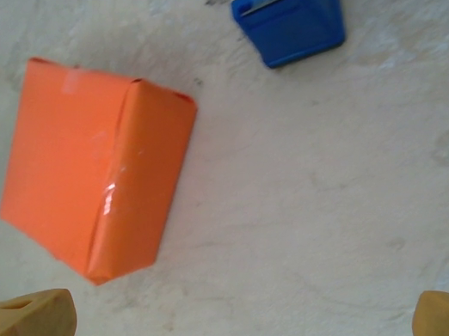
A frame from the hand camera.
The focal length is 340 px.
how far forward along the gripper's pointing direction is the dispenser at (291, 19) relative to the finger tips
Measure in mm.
154 millimetres
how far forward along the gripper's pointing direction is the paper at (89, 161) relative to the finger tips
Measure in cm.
16 centimetres
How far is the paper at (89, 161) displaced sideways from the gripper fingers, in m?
Left 0.11 metres
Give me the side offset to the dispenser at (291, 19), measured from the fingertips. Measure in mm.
Right 27 millimetres
